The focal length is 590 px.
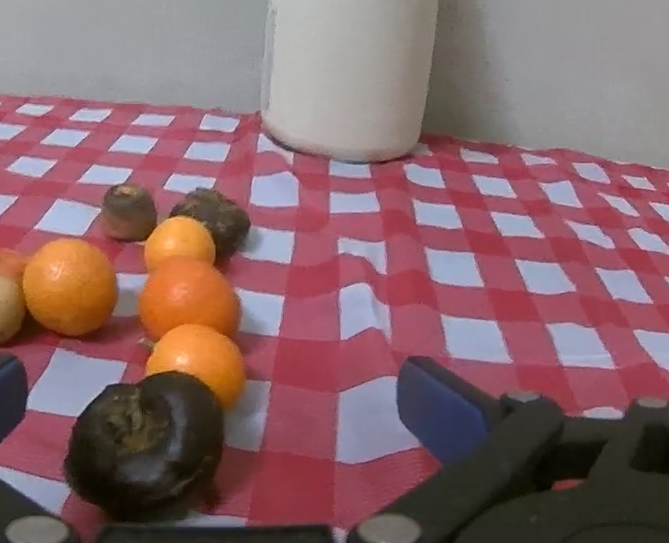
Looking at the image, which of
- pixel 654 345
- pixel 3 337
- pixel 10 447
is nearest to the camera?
pixel 10 447

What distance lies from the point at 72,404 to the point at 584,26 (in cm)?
53.9

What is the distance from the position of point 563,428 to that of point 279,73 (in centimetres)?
37.7

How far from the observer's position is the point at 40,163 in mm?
364

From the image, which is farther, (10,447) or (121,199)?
(121,199)

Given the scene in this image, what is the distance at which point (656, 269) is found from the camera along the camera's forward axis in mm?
351

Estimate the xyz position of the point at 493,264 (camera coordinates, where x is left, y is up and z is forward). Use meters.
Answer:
(-0.090, 0.003, 0.330)

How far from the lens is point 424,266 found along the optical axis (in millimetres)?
313

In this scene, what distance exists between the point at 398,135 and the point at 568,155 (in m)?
0.189

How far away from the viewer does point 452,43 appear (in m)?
0.519

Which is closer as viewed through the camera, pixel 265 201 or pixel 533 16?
pixel 265 201

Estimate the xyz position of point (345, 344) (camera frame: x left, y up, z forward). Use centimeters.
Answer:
(-0.5, -3.0, 24.5)

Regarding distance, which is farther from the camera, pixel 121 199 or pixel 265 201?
pixel 265 201

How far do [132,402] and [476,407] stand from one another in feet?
0.345

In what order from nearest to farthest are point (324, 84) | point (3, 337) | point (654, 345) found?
point (3, 337) < point (654, 345) < point (324, 84)

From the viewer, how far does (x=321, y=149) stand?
425 millimetres

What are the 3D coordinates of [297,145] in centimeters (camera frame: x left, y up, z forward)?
(2.6, 9.1, 42.9)

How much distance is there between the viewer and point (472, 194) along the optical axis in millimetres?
413

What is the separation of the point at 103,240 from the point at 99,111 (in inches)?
9.00

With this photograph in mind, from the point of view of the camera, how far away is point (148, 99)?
0.543 m

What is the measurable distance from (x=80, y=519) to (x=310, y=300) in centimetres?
14.7

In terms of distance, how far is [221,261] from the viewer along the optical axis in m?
0.292

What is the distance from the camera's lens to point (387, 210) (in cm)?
36.0
